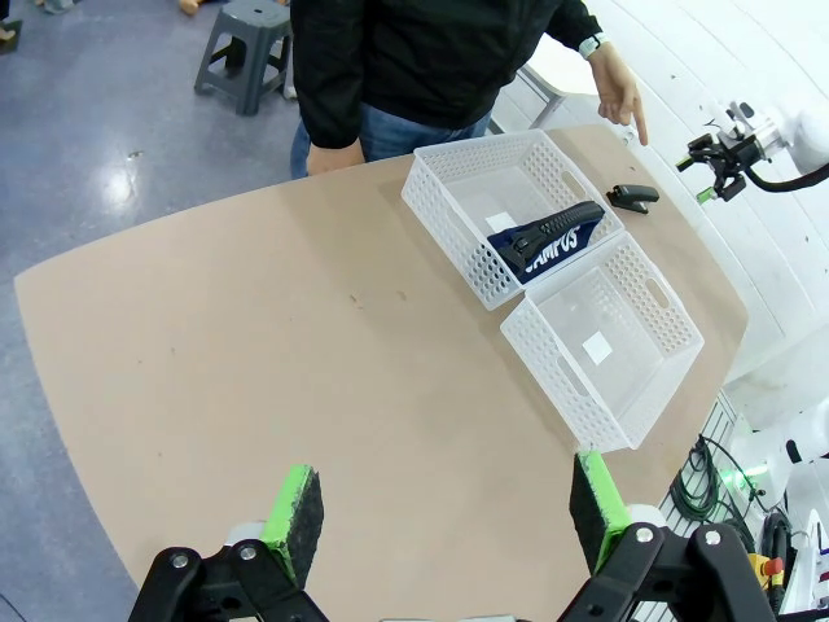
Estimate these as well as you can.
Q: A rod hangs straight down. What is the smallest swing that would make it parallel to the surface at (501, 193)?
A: 89 deg.
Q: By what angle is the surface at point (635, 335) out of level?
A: 2 deg.
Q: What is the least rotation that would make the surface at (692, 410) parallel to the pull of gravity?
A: 90 deg.
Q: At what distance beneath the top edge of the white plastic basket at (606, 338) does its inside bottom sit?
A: 7 cm.
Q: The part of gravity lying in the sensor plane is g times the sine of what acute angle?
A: 38 deg.
